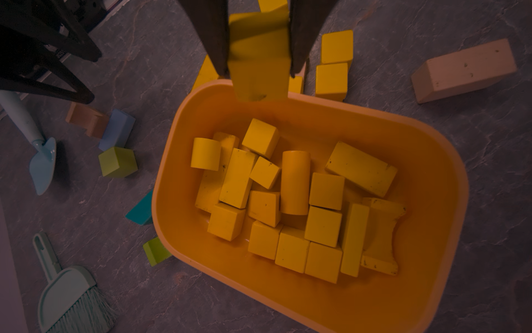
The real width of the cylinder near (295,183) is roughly 1.1 inches.
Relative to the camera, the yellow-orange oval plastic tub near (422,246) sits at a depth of 5.7 inches.
